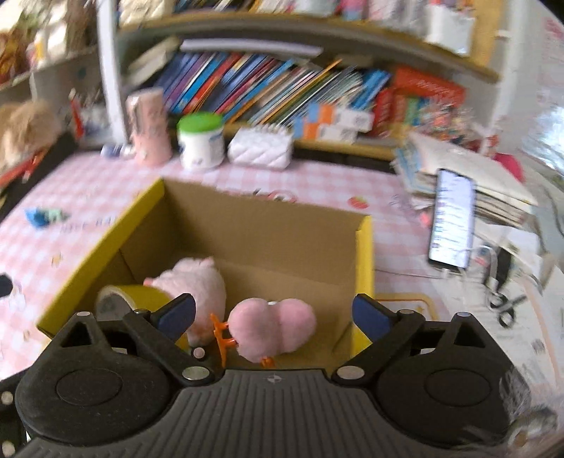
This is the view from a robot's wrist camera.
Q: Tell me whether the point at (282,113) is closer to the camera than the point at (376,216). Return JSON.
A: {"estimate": false}
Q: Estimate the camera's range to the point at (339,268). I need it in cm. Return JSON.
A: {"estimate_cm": 30.3}
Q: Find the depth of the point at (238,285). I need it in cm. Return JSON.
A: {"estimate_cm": 32.2}
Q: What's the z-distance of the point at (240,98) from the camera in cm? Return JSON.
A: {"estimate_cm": 57.9}
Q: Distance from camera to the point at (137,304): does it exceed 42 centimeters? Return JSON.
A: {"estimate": false}
